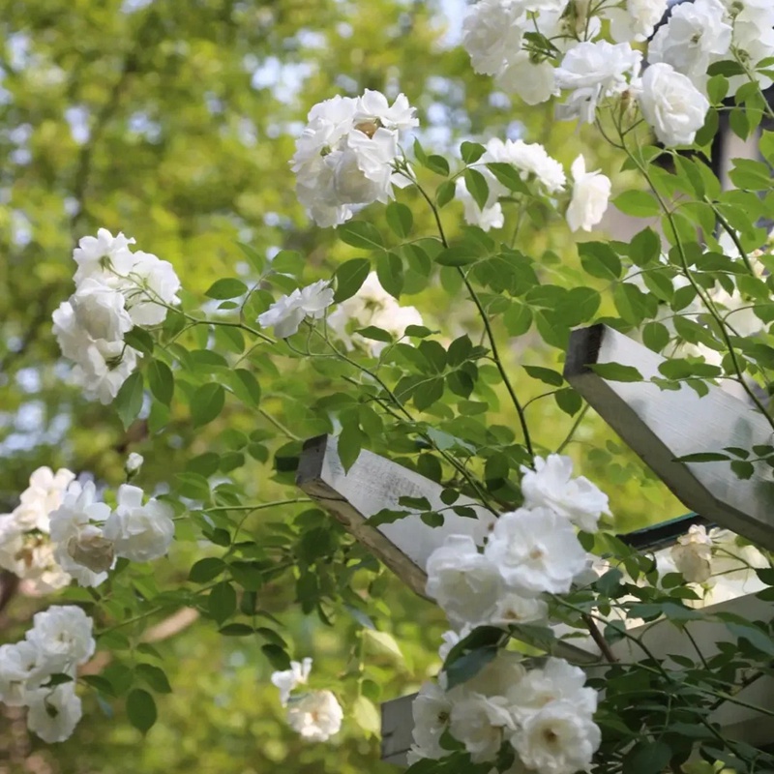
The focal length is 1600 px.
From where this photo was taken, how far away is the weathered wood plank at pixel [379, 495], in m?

1.53 metres

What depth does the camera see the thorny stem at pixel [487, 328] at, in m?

1.45 metres

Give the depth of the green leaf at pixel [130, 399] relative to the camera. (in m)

1.45 metres

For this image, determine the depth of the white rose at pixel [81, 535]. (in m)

1.52 metres

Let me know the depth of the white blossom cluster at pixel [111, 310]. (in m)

1.41 metres

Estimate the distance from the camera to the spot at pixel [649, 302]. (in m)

1.42 metres

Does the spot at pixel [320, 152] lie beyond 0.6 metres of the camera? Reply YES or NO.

YES

